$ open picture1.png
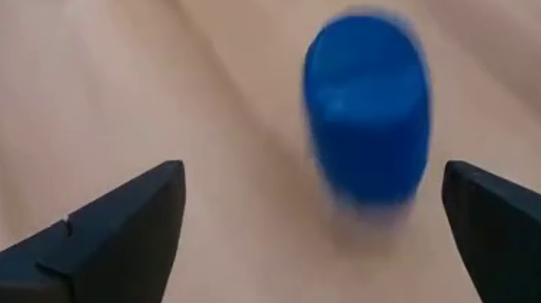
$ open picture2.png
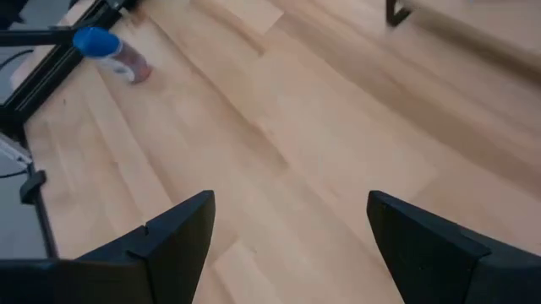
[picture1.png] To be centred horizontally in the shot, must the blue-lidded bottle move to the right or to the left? Left
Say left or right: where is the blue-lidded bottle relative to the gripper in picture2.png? Left
